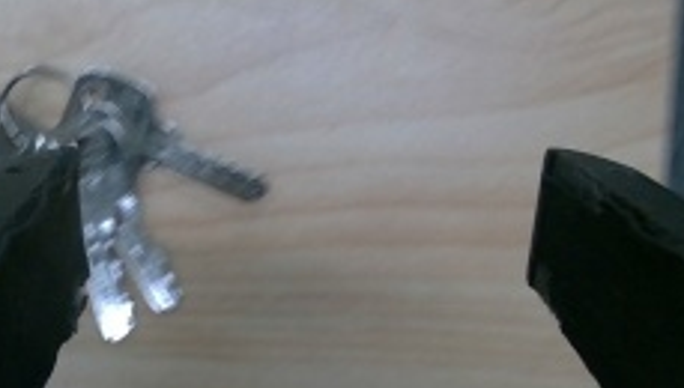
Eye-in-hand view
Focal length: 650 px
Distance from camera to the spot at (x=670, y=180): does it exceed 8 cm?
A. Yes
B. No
A. Yes
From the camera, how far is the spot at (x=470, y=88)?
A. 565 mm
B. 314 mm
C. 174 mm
C. 174 mm
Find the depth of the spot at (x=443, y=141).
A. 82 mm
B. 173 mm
B. 173 mm
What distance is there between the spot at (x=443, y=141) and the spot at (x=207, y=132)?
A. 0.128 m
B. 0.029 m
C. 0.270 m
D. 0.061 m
D. 0.061 m
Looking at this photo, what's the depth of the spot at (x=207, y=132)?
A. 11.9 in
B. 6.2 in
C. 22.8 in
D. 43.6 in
B. 6.2 in
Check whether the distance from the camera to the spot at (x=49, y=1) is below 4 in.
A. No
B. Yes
A. No
